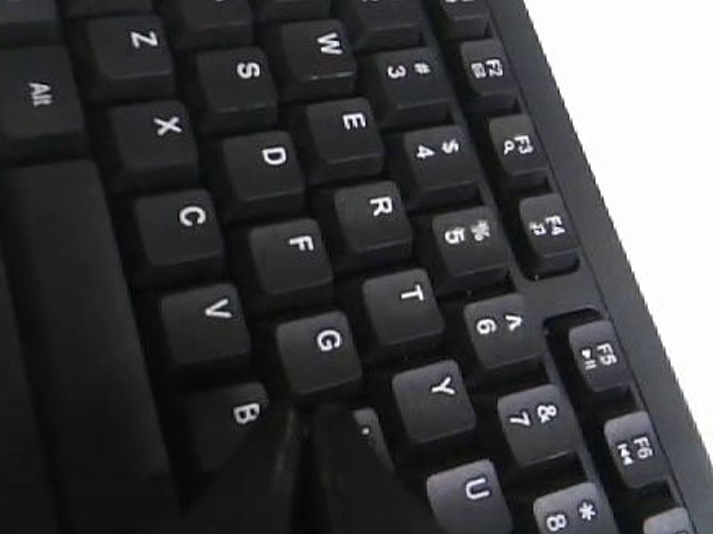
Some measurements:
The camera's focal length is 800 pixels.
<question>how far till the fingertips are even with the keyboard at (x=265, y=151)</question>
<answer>Approximately 2.2 in.</answer>
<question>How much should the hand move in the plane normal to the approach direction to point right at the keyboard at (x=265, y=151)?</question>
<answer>Left by 0.3 in / up by 1.7 in.</answer>
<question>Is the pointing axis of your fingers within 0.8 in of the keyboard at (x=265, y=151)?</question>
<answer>nope</answer>
